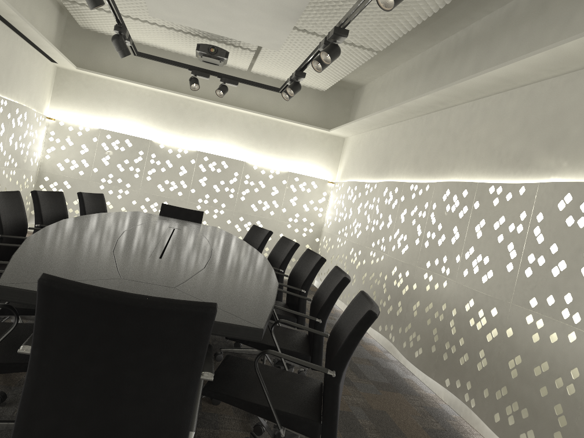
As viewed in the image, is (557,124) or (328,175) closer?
(557,124)

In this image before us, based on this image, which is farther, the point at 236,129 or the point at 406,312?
the point at 236,129

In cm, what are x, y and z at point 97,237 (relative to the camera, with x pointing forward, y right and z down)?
(257, -97, 9)

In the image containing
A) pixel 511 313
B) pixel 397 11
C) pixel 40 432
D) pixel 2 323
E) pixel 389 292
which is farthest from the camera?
pixel 389 292

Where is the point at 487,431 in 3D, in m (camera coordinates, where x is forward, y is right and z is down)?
(2.80, 1.06, 1.16)

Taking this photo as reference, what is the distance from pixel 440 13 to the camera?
3.91m

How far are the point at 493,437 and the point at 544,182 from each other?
54.0 inches

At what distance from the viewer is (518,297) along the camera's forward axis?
8.78 ft

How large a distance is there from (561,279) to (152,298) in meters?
2.00

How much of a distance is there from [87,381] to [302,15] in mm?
3507

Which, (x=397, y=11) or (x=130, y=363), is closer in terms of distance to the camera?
(x=130, y=363)

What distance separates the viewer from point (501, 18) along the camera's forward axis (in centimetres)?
356

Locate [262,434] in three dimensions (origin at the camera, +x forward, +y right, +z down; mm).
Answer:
(2277, -130, 956)

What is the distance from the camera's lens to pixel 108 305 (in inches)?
46.1

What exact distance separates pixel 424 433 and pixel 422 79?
3.18 m

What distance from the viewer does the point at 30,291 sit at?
4.52 ft

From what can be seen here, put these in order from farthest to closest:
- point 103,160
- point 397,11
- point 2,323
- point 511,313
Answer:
1. point 103,160
2. point 397,11
3. point 511,313
4. point 2,323

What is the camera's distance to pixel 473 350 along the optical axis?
2.96m

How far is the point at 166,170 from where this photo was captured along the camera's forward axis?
6.39m

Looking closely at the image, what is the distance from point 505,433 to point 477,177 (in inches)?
63.8

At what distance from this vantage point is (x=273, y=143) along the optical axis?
6748 millimetres

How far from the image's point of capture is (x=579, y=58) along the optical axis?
2.53m

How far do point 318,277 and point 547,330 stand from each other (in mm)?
4245
